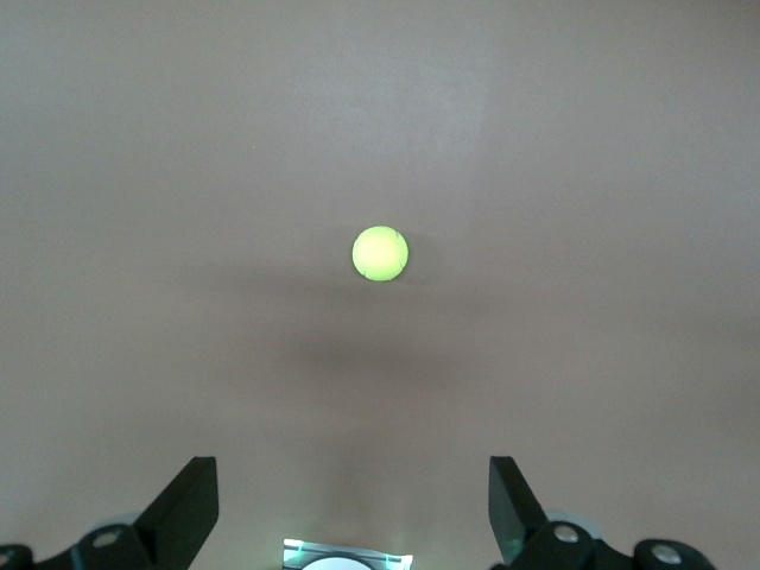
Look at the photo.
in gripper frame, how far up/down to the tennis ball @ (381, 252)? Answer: 2.9 in up
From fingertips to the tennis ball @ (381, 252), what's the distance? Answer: approx. 14.5 in
